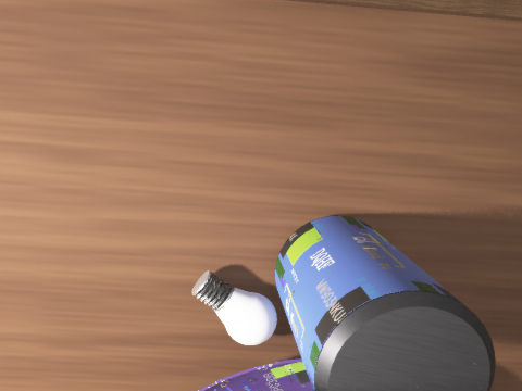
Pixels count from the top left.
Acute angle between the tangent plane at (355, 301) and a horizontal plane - 90 degrees
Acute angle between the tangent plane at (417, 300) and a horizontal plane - 45 degrees
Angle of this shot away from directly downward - 13 degrees
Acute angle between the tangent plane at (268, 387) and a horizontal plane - 32 degrees
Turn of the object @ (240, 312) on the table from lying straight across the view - 40 degrees
